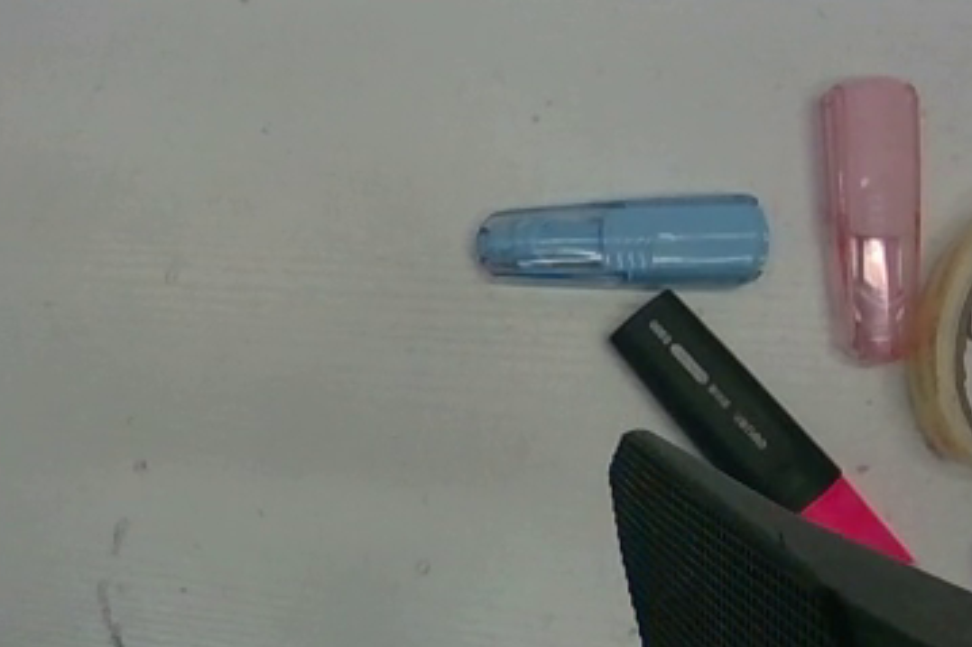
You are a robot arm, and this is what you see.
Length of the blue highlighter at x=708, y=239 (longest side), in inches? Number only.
3.4
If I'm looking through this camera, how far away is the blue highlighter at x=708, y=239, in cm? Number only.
31.0
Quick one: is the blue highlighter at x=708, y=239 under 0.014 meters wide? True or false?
false
